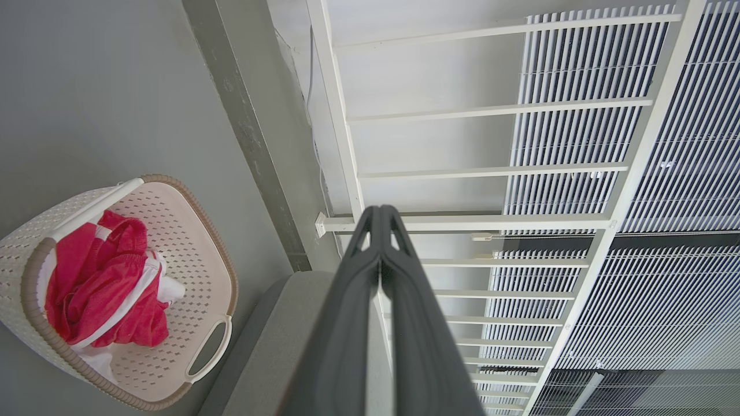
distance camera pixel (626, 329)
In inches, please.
44.4 in
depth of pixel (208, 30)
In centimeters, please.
57.5 cm
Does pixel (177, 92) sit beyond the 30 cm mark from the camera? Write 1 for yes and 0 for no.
1
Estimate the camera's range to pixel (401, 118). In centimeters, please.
76.1 cm
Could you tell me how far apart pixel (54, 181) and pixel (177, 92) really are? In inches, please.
10.7 in
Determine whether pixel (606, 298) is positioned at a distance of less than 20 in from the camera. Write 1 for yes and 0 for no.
0
